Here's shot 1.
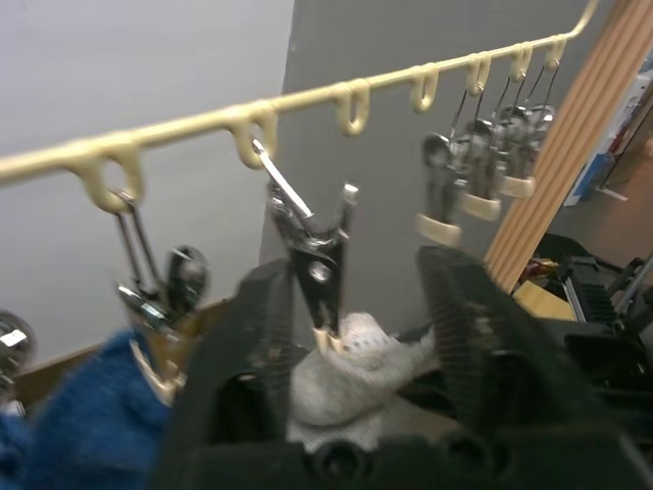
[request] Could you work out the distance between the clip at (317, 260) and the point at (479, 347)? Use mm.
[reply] About 48mm apart.
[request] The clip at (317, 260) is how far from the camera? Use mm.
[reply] Its depth is about 109mm.
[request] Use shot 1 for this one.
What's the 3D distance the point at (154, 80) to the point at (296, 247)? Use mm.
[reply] 767mm or so.
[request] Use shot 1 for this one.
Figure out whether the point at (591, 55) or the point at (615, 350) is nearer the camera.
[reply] The point at (615, 350) is nearer.
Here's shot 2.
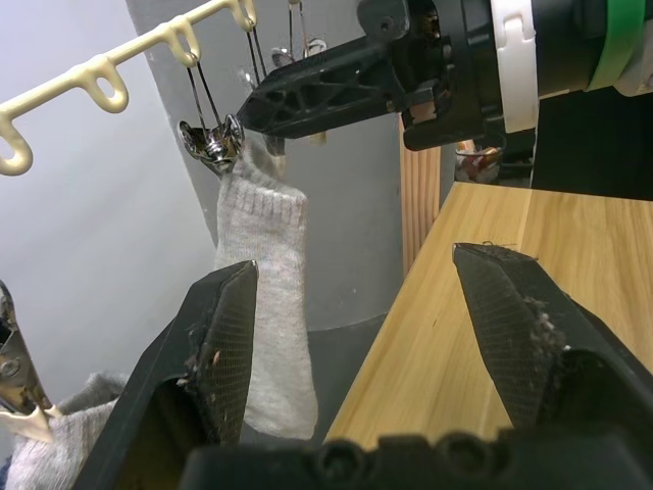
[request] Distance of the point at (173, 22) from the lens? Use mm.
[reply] The camera is 147mm from the point at (173, 22).
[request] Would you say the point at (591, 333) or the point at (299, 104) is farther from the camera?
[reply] That's the point at (299, 104).
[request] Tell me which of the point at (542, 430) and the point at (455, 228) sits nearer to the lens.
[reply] The point at (542, 430) is closer.
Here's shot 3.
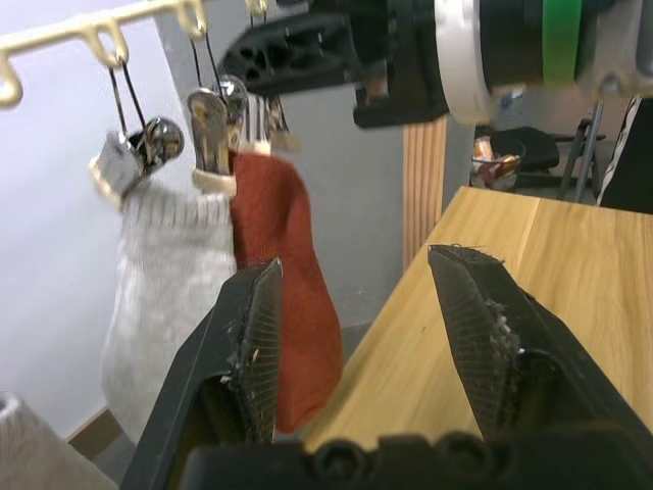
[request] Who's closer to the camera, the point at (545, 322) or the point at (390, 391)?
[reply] The point at (545, 322) is closer to the camera.
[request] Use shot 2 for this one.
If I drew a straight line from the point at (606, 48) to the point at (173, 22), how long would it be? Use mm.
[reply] I'd say 146mm.
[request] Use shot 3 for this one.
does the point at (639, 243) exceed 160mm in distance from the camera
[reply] yep
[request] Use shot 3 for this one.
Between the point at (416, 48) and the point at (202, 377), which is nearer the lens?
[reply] The point at (202, 377), it seems.
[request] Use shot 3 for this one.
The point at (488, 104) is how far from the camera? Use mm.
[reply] It's about 143mm away.
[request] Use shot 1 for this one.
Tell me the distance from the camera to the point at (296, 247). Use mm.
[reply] Roughly 110mm.
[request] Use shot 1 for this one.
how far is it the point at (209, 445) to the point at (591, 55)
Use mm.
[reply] Estimated: 444mm.
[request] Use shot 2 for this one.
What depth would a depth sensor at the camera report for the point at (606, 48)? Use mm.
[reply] It's about 122mm away.
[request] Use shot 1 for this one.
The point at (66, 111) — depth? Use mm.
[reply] It's about 669mm away.
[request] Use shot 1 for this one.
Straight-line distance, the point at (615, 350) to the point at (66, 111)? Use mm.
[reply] It comes to 797mm.
